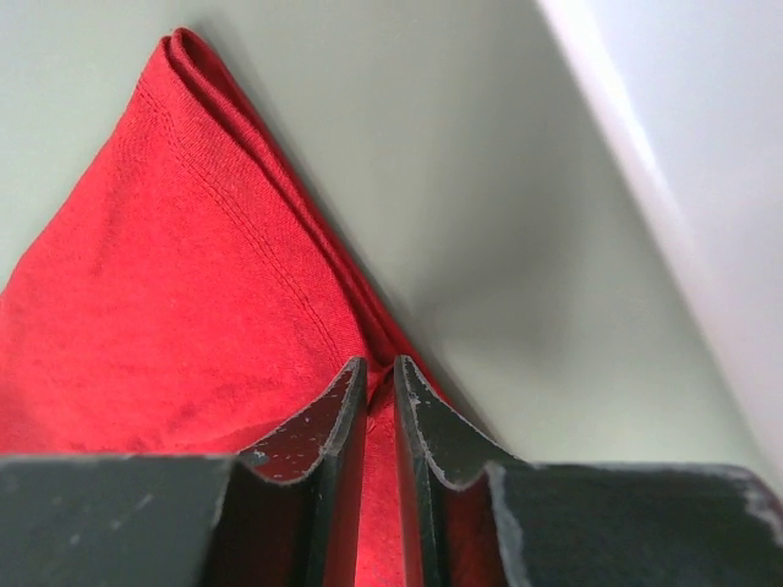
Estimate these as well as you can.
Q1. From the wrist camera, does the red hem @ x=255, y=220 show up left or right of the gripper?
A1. Left

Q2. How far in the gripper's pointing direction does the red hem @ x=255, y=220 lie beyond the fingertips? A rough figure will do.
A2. Approx. 5cm

